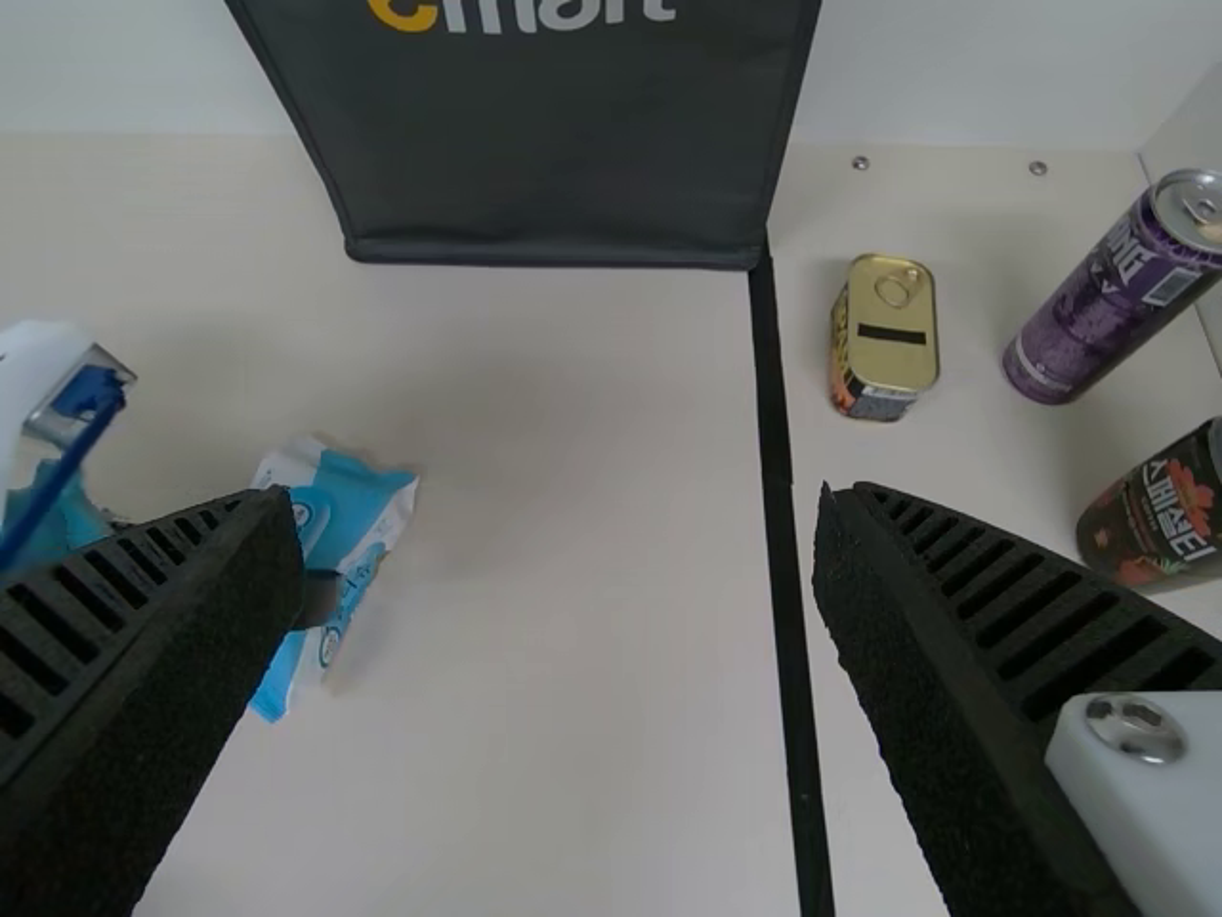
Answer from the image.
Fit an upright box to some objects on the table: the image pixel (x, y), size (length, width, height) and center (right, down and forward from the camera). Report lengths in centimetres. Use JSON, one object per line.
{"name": "small gold rectangular can", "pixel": [884, 331], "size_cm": [10.4, 6.1, 4.7], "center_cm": [17.2, -7.4, 48.7]}

